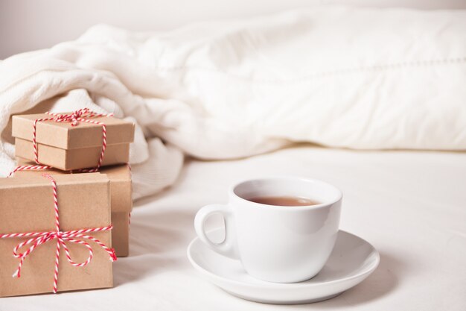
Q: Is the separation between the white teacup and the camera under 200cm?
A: Yes.
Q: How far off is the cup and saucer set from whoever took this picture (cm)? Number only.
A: 67.9
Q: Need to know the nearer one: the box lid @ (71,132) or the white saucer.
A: white saucer
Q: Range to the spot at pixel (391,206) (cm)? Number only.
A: 92.5
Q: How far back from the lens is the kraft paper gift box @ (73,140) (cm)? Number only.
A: 77.6
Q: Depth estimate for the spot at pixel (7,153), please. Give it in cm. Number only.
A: 88.6
